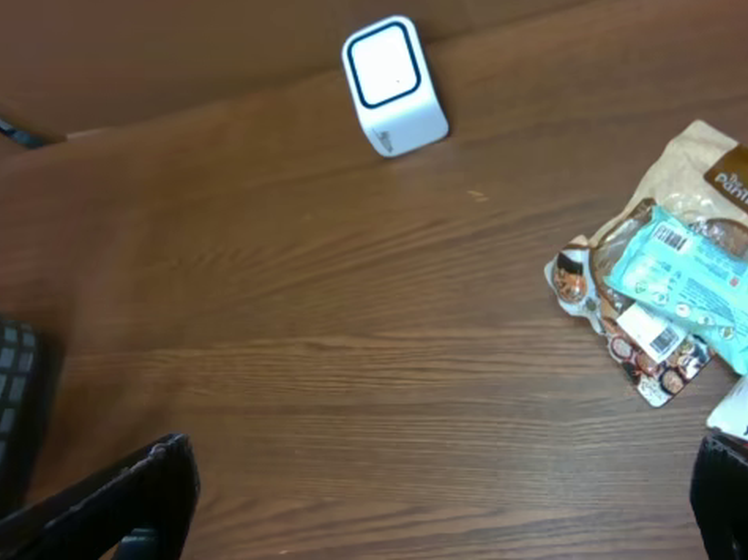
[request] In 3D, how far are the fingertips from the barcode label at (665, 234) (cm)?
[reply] about 37.4 cm
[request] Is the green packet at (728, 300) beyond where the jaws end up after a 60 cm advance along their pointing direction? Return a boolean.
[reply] false
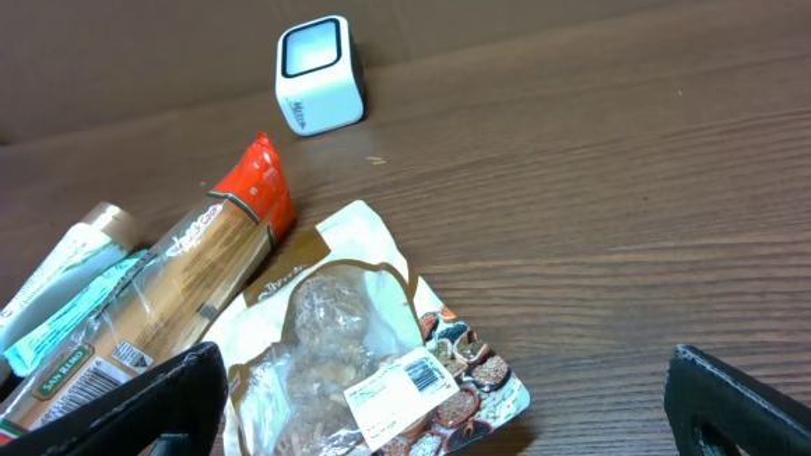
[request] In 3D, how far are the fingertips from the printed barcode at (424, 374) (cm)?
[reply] about 14.1 cm
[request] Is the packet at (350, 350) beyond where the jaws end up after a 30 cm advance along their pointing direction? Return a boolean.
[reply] false
